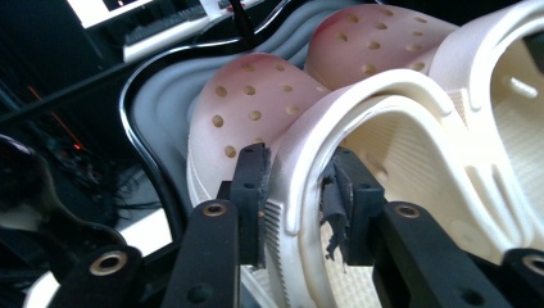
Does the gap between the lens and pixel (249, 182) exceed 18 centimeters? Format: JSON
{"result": false}
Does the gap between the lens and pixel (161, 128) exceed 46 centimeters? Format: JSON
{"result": false}
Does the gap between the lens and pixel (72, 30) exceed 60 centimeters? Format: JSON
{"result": true}
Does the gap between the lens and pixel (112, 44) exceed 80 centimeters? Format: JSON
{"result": true}
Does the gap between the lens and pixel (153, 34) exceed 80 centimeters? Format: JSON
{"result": true}
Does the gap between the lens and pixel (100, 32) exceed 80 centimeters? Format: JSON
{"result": true}
